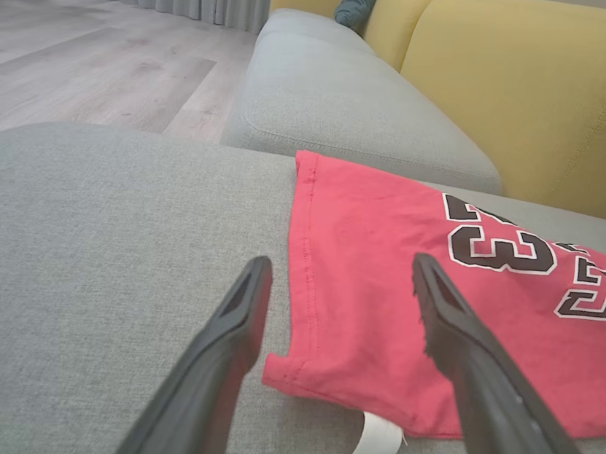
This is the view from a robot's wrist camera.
In camera coordinates, point 98,355 has a depth of 0.19 meters.
In camera coordinates, point 33,68 has a depth of 1.56 meters.
In camera coordinates, point 192,55 has a depth of 2.29 meters.
In camera coordinates, point 57,33 has a depth of 2.04 meters.
In camera coordinates, point 354,116 has a depth of 0.70 meters.
In camera coordinates, point 30,81 has a depth of 1.43 meters.
The range from the camera to point 21,192 is 0.30 meters.
Straight-line distance, point 57,33 to point 21,192: 2.31 meters.
